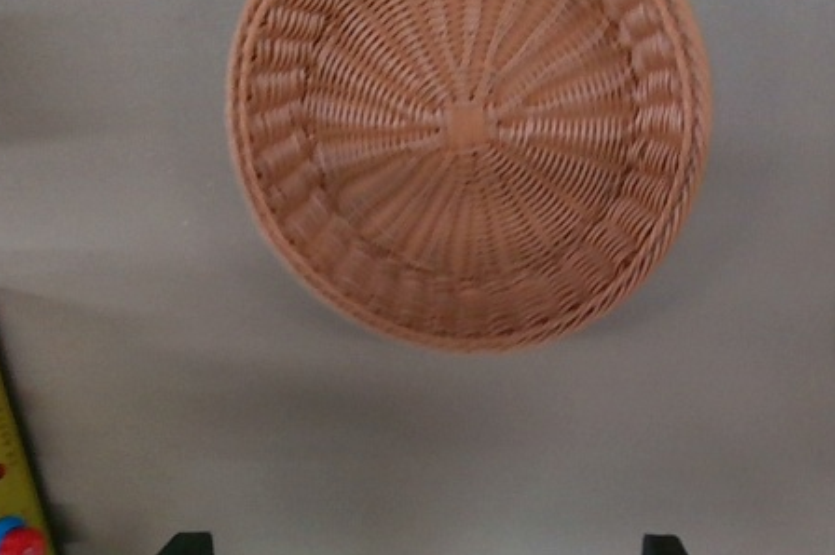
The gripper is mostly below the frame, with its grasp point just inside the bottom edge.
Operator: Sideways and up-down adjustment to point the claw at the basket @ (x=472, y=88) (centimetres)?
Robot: Right by 0.4 centimetres; up by 14.5 centimetres.
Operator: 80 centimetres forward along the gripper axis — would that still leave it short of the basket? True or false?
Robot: False.
